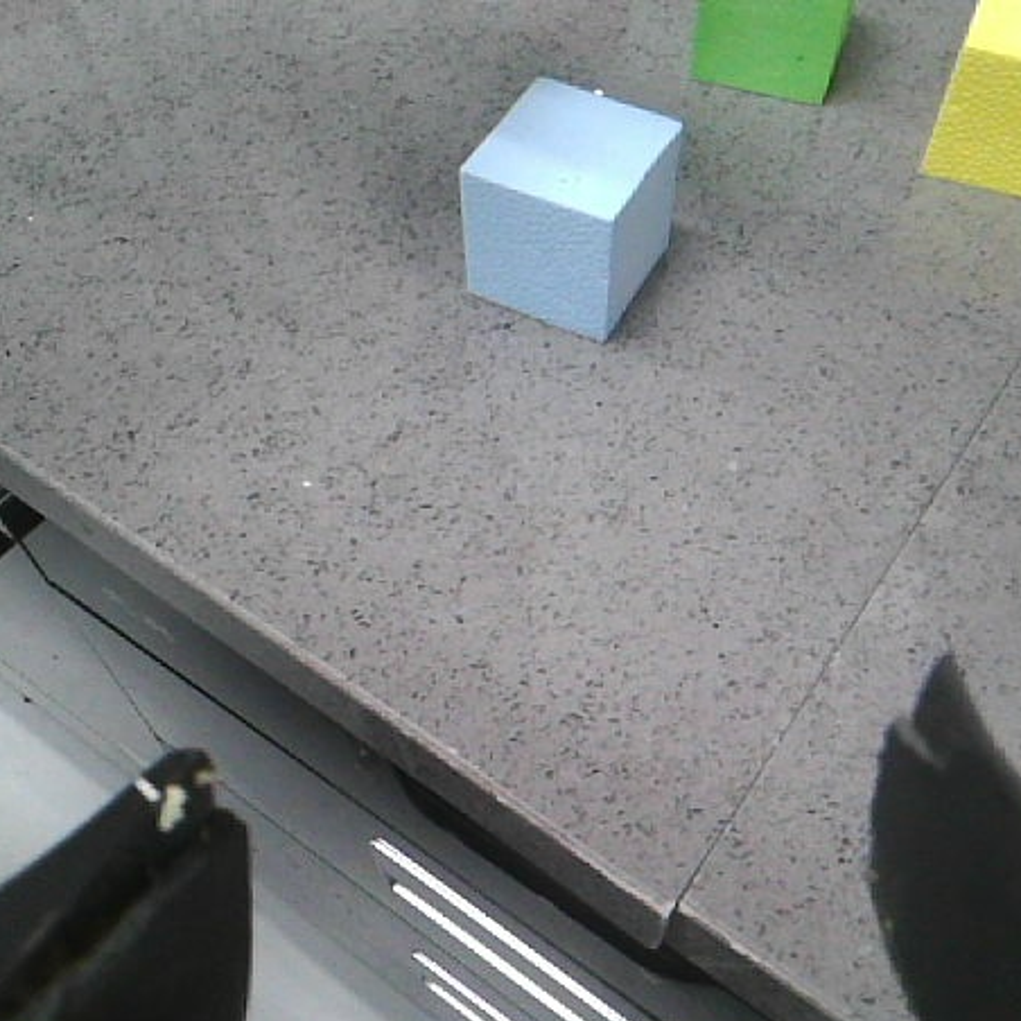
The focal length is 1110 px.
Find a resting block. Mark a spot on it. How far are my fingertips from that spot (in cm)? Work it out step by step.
Where the fingertips would meet: pixel (557, 820), depth ≈ 11.7 cm
Resting block: pixel (570, 204), depth ≈ 37.4 cm
Ahead = object depth - fingertip depth = 37.4 - 11.7 = 25.7 cm
Right of the fingertips ≈ 1.1 cm
Down from the fingertips ≈ -13.6 cm
Total distance = √(ahead² + right² + down²) = √(25.7² + 1.1² + (-13.6)²) = 29.1 cm
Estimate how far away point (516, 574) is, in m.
0.362
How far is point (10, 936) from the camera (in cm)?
7.9
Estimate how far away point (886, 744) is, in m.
0.112
